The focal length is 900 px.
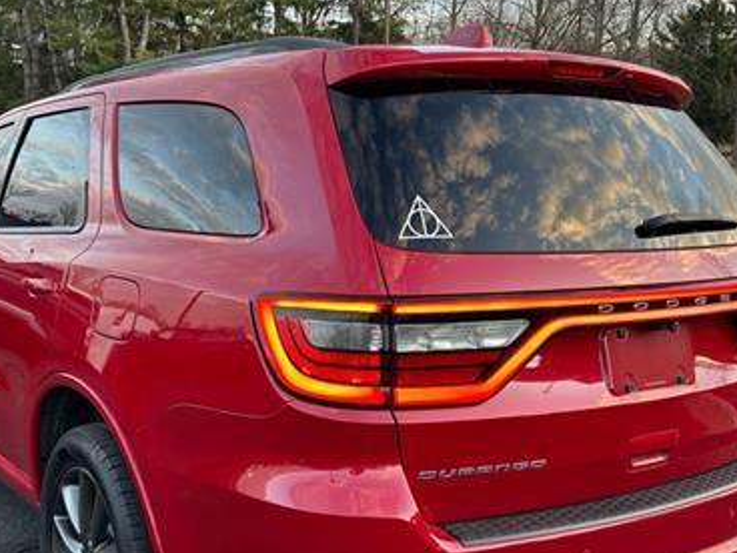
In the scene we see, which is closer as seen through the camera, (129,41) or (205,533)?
(205,533)

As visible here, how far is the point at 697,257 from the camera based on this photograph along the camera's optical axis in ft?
7.74

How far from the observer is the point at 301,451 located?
6.21ft

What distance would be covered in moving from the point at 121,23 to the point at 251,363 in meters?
37.0

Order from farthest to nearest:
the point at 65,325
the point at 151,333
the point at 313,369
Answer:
the point at 65,325 > the point at 151,333 > the point at 313,369

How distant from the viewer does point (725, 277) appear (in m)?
2.39

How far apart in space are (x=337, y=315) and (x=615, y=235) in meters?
0.76

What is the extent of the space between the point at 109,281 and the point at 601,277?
1.31 m

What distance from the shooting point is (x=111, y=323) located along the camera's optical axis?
2.42m

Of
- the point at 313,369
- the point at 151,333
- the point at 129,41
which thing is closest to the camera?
the point at 313,369

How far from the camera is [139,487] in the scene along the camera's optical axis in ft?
7.54

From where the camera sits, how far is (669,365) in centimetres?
224

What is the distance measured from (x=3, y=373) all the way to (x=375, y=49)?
1.89m

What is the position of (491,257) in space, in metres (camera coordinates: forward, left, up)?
(2.00, -0.27, 0.04)

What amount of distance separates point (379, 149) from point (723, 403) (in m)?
1.12

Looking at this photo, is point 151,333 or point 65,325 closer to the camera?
point 151,333

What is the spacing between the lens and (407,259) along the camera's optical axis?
6.29ft

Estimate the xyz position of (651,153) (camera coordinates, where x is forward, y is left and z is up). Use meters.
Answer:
(2.48, -0.75, 0.32)

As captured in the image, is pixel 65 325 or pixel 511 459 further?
pixel 65 325

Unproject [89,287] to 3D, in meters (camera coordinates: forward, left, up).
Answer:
(2.56, 0.81, -0.03)

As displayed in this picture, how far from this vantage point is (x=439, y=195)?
2035mm

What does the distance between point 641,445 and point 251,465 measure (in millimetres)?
924

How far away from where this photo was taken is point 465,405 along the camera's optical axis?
1918 mm
